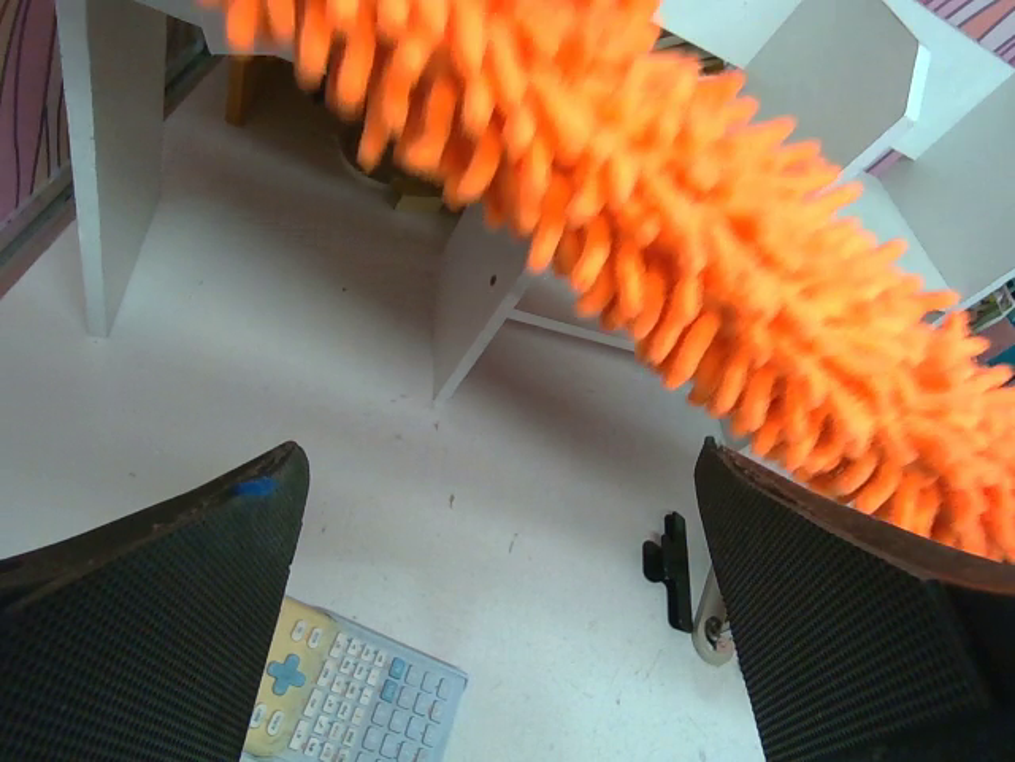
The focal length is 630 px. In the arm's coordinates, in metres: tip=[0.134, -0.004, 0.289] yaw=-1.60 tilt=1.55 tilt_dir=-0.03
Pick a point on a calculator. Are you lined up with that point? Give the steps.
Calculator: pixel (346, 694)
Spot straight below the gripper: (293, 688)
Gap right in the image ≈ 0.029 m
Gap up in the image ≈ 0.000 m
Image right, in the arm's axes = (cos(yaw), sin(yaw)) = (cos(-1.60), sin(-1.60)) = (-0.029, -1.000)
Image up, in the arm's axes = (-sin(yaw), cos(yaw)) = (1.000, -0.029)
Move = gap right × image right + gap up × image up = 0.029 × (-0.029, -1.000) + 0.000 × (1.000, -0.029) = (-0.001, -0.029) m
Goal = tip + move = (0.134, -0.004) + (-0.001, -0.029) = (0.133, -0.033) m
Distance to move = √((-0.001)² + (-0.029)²) = 0.029 m
Lined up (within 0.02 m)? 0.029 ≥ 0.02, so no
